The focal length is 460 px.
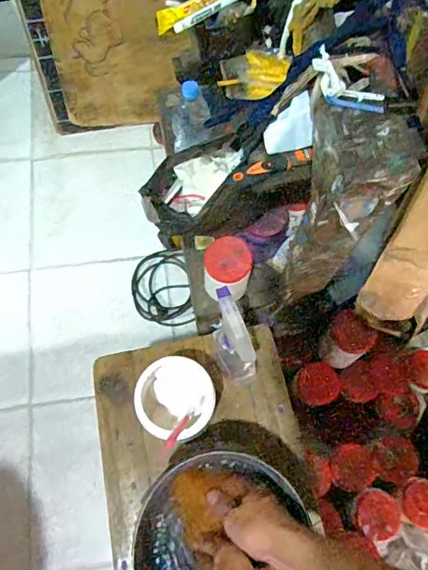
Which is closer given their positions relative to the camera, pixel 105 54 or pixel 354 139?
pixel 354 139

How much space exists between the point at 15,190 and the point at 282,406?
56.24 inches

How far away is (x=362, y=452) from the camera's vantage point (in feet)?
3.545

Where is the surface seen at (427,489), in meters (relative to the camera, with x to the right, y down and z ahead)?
(0.487, 0.467, 1.037)

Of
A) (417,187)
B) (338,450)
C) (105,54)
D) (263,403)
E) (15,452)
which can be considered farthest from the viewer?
(105,54)

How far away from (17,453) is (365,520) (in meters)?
0.884

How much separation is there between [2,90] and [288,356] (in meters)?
1.387

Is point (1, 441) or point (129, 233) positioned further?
point (129, 233)

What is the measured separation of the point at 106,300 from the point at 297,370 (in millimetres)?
592

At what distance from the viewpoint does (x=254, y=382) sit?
2.336 ft

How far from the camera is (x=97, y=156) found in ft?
5.177

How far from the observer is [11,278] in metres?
1.520

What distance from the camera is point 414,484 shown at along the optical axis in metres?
1.046

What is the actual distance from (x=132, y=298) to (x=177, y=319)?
0.489ft

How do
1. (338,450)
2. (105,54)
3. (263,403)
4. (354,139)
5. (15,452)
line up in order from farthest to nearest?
(105,54), (15,452), (338,450), (263,403), (354,139)

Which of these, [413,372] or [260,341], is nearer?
[260,341]

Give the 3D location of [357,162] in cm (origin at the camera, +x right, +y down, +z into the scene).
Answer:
(18.8, -16.1, 59.1)

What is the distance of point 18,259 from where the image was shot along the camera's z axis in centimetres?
157.4

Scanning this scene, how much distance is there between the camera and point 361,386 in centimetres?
112.0

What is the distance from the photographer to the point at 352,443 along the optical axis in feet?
3.572

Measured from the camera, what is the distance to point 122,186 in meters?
1.461

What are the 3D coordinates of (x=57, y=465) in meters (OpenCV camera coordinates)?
(-0.405, 0.468, 1.191)

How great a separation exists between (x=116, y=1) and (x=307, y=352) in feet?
3.787
